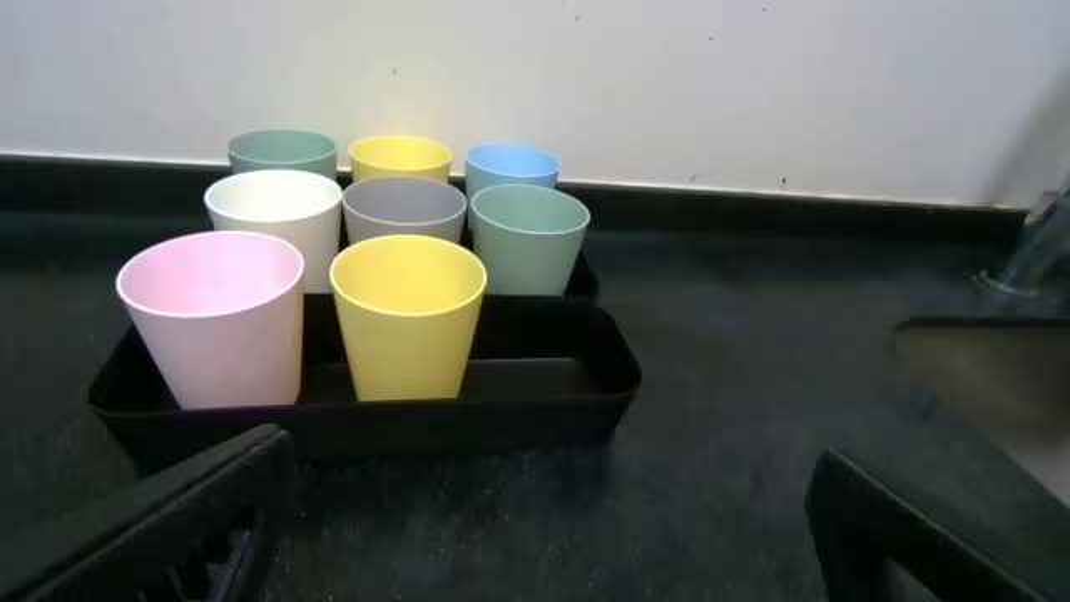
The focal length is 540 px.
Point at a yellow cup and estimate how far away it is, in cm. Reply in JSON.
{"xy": [405, 315], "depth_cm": 22.6}
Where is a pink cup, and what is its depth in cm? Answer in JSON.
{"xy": [219, 318], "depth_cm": 22.0}
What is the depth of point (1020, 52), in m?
0.511
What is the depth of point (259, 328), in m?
0.237
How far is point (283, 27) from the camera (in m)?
0.397
